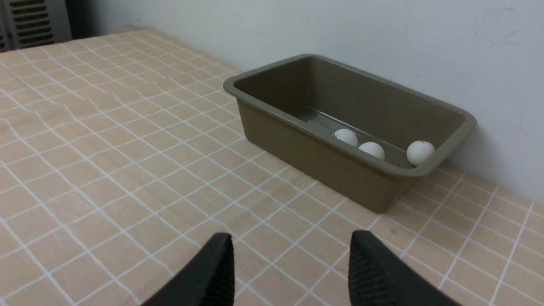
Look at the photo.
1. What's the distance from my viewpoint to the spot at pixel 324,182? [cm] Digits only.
51.9
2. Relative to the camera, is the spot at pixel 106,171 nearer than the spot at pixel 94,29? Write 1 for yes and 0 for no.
1
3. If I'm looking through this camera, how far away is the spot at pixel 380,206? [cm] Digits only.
47.2
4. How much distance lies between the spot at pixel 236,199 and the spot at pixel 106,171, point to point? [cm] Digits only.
17.0
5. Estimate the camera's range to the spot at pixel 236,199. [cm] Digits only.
47.7
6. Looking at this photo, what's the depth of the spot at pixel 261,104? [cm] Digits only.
49.9
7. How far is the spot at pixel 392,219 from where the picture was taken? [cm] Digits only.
48.0
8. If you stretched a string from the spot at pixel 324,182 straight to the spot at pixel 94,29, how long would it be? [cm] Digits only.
95.2
